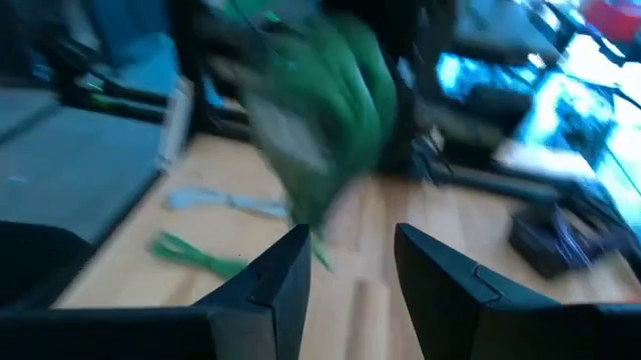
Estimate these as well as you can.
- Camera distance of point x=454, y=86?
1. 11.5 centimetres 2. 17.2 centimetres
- 2
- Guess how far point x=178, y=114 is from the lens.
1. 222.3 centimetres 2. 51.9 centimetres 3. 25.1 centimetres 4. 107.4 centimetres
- 2
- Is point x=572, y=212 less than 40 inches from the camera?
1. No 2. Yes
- 2
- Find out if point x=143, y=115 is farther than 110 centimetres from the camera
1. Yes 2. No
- 2
